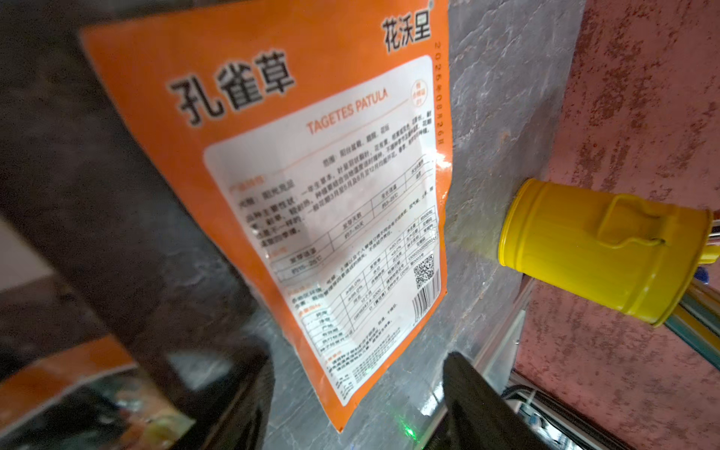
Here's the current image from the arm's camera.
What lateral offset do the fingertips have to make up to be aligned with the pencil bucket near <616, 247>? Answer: In the left-right direction, the pencil bucket near <616, 247> is displaced from the claw by 7 inches right.
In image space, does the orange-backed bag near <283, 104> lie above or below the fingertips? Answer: In the photo, the orange-backed bag near <283, 104> is above the fingertips.
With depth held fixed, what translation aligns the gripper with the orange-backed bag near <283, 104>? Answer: To face the orange-backed bag near <283, 104> head-on, the hand should translate 1 inch left and 3 inches up.
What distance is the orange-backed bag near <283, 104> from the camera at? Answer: In this image, the depth of the orange-backed bag near <283, 104> is roughly 3 inches.
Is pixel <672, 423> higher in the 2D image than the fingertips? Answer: No.
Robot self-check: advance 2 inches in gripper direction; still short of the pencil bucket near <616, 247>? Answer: Yes
